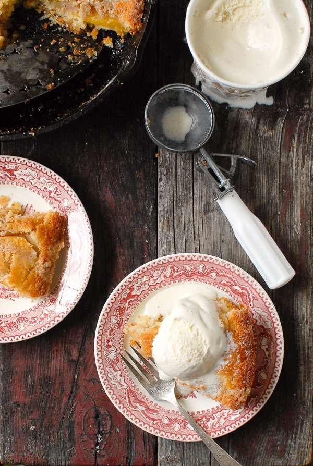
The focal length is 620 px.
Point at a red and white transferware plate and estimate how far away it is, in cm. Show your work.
Pixel: (194, 402)
Edges: (127, 417), (244, 272)
Apparent span = √((244 − 127)² + (417 − 272)²) = 186 px
Real span ≈ 17.0 cm
Depth = focal length × real span / apparent span = 620 × 17.0 / 186 = 56.7 cm
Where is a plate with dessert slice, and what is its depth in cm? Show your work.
Pixel: (191, 344)
Edges: (108, 298), (273, 389)
Apparent span = √((273 − 108)² + (389 − 298)²) = 188 px
Real span ≈ 17.0 cm
Depth = focal length × real span / apparent span = 620 × 17.0 / 188 = 56.1 cm
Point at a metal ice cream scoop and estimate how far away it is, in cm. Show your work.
Pixel: (216, 174)
Edges: (161, 88), (284, 284)
Apparent span = √((284 − 161)² + (284 − 88)²) = 231 px
Real span ≈ 20.7 cm
Depth = focal length × real span / apparent span = 620 × 20.7 / 231 = 55.6 cm
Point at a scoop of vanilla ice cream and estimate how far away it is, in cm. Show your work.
Pixel: (189, 339)
Edges: (173, 377), (206, 297)
Apparent span = √((206 − 173)² + (377 − 297)²) = 87 px
Real span ≈ 7.4 cm
Depth = focal length × real span / apparent span = 620 × 7.4 / 87 = 52.7 cm
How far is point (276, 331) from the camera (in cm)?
55.9
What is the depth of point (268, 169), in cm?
58.4
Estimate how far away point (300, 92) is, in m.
0.579
